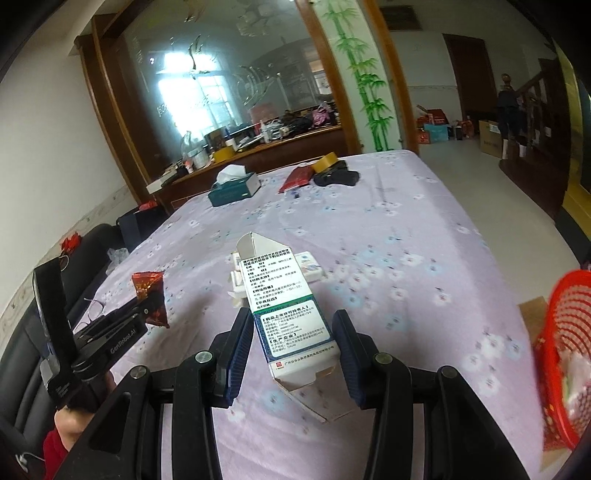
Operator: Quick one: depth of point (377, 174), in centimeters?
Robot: Approximately 49.4 centimeters
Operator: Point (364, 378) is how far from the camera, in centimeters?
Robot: Approximately 7.0 centimeters
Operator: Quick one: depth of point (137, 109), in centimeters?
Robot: Approximately 102.3 centimeters
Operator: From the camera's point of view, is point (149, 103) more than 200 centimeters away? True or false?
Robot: False
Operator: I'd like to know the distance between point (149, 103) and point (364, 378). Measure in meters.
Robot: Approximately 1.738 meters
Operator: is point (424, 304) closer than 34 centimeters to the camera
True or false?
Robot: True
